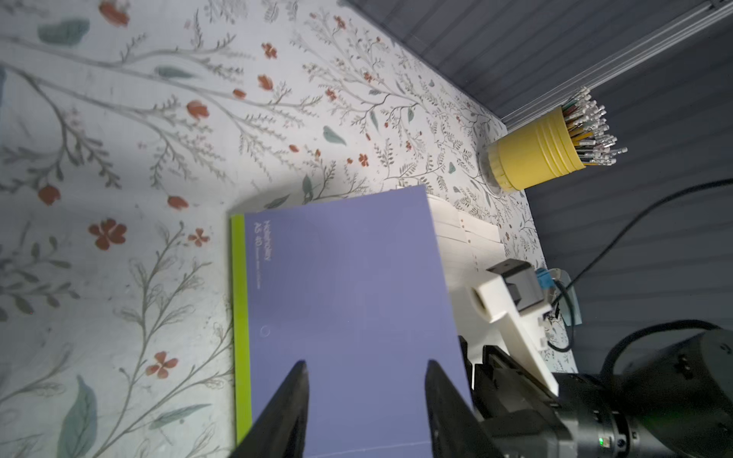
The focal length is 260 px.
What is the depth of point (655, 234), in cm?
57.8
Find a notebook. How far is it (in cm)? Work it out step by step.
Location: (342, 301)
Opposite edges: (234, 329), (453, 320)
Size in pixels = sqrt((453 - 234)^2 + (329 - 320)^2) = 219 px
Physical size: about 14.6 cm
Distance = focal length * physical size / size in pixels = 260 * 14.6 / 219 = 17.3 cm
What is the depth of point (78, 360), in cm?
13.2
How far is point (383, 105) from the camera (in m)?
0.373
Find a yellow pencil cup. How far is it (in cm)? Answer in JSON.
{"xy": [533, 156], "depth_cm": 46.9}
